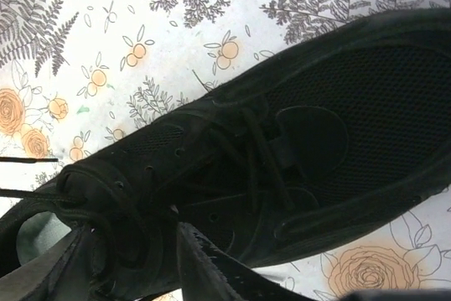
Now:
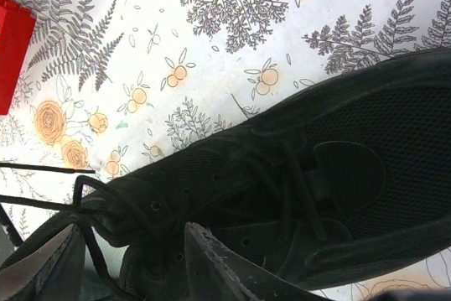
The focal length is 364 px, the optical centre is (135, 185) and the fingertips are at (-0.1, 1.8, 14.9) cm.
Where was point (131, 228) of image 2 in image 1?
[94, 210]
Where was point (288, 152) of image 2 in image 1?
[251, 121]
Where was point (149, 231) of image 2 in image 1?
[114, 214]
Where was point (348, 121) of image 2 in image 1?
[309, 86]
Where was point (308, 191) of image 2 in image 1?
[272, 160]
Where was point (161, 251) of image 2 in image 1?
[133, 236]
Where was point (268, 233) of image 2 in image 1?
[235, 206]
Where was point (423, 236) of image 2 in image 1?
[387, 199]
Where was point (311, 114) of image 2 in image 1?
[272, 81]
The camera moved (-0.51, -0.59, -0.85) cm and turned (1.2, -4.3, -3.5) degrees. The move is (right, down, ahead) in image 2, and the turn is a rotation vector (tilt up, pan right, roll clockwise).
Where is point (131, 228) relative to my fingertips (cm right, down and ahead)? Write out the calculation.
In image 1: (94, 210)
Lens distortion: small
With the camera's turn undone = (94, 210) rotated by (-1.2, 4.3, 3.5) degrees = (120, 216)
Shift in y = 216 - 228 = -12 px
Pixels from centre = 216 - 185 = 31 px
Depth = (focal length · move down - pixels from centre · move ahead) / shift = (364 · (-0.59) - 31 · (-0.85)) / (-12) = (-214.76 - (-26.35)) / (-12) = -188.41 / (-12) = 15.7 cm
Right of the camera = (x - centre x) · depth / focal length = (131 - 135) · 15.7 / 364 = -0.2 cm
Down from the camera = (y - centre y) · depth / focal length = (228 - 185) · 15.7 / 364 = 1.9 cm
Offset = (right, down, depth) - fingertips = (-0.2, 1.9, 15.7) - (-0.1, 1.8, 14.9) = (-0.1, 0.1, 0.8) cm
Between the fingers? maybe
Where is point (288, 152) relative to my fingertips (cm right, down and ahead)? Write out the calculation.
In image 1: (251, 121)
Lens distortion: small
With the camera's turn undone = (251, 121) rotated by (-1.2, 4.3, 3.5) degrees = (285, 135)
Shift in y = 135 - 152 = -17 px
Pixels from centre = 135 - 185 = -50 px
Depth = (focal length · move down - pixels from centre · move ahead) / shift = (364 · (-0.59) - (-50) · (-0.85)) / (-17) = (-214.76 - 42.5) / (-17) = -257.26 / (-17) = 15.1 cm
Right of the camera = (x - centre x) · depth / focal length = (288 - 135) · 15.1 / 364 = 6.3 cm
Down from the camera = (y - centre y) · depth / focal length = (152 - 185) · 15.1 / 364 = -1.4 cm
Offset = (right, down, depth) - fingertips = (6.3, -1.4, 15.1) - (-0.1, 1.8, 14.9) = (6.4, -3.2, 0.2) cm
Between the fingers? no
